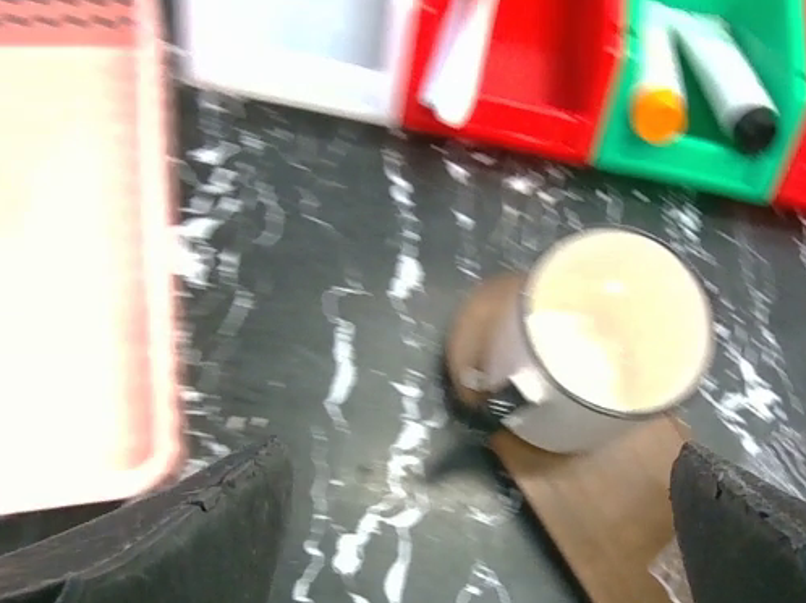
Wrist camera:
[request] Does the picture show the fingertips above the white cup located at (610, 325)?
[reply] no
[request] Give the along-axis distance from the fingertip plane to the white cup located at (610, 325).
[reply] about 12.4 cm
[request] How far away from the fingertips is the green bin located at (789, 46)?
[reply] about 40.4 cm
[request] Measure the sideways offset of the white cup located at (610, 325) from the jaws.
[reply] 5.3 cm to the right
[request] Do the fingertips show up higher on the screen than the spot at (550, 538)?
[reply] yes
